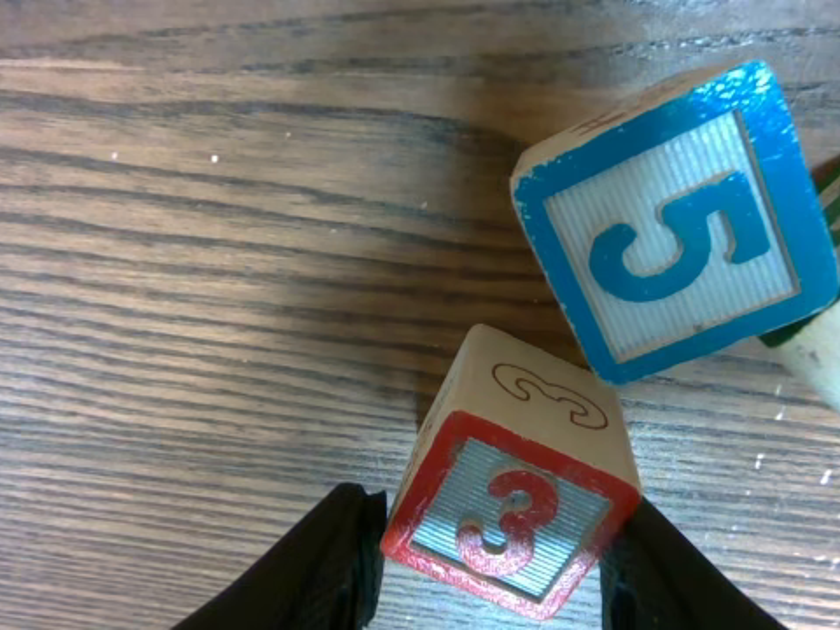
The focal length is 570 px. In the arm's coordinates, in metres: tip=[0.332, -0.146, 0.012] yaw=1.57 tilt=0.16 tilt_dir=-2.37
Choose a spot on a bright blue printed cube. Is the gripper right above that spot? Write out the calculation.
Bright blue printed cube: pixel (669, 210)
Where the gripper would land: (465, 517)
Offset right in the image ≈ 0.024 m
Offset up in the image ≈ 0.053 m
Image right, in the arm's axes = (cos(yaw), sin(yaw)) = (cos(1.57), sin(1.57)) = (0.001, 1.000)
Image up, in the arm's axes = (-sin(yaw), cos(yaw)) = (-1.000, 0.001)
Move = offset right · image right + offset up · image up = 0.024 · (0.001, 1.000) + 0.053 · (-1.000, 0.001) = (-0.053, 0.024) m
Goal = tip + move = (0.332, -0.146) + (-0.053, 0.024) = (0.279, -0.122) m
Length of the move = √((-0.053)² + 0.024²) = 0.058 m
Lined up (within 0.02 m)? 0.058 ≥ 0.02, so no
